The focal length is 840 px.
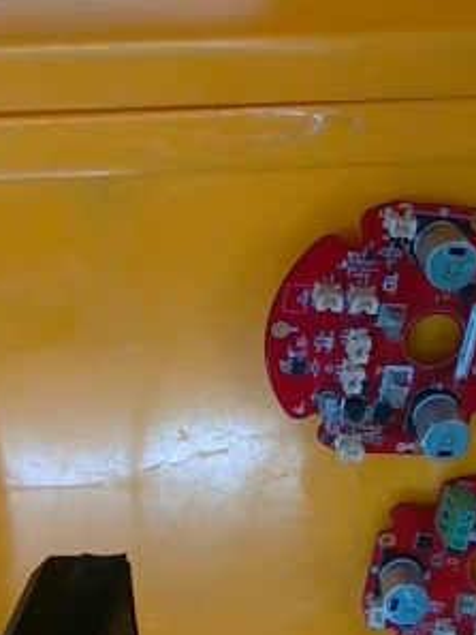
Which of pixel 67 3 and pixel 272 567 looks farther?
pixel 272 567

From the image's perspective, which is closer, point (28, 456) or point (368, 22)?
point (368, 22)

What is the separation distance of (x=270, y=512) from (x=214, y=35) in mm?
192

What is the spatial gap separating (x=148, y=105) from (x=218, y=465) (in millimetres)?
159

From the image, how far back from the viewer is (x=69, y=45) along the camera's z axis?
0.588 feet

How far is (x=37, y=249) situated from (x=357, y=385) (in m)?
0.11

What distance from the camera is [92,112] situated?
0.18 metres

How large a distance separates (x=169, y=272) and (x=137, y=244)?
14mm

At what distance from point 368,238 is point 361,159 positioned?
0.07m

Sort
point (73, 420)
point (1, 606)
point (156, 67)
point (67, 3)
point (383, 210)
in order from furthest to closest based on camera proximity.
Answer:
point (1, 606), point (73, 420), point (383, 210), point (67, 3), point (156, 67)

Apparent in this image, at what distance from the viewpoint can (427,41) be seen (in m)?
0.17

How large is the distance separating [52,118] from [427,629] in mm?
236

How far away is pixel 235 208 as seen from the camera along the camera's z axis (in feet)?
0.86

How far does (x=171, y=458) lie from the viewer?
1.015ft

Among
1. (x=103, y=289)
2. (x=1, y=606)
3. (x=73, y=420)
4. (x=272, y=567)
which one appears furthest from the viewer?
(x=1, y=606)

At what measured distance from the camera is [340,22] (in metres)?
0.18

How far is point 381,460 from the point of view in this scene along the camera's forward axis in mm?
303

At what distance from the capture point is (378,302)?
259 millimetres

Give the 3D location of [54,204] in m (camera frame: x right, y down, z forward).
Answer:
(-0.057, -0.036, 0.266)

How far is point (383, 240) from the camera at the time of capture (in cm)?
25.0

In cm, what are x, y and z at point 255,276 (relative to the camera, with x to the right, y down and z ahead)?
(0.6, -1.3, 27.2)

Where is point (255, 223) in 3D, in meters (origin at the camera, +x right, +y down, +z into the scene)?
(0.005, -0.030, 0.263)
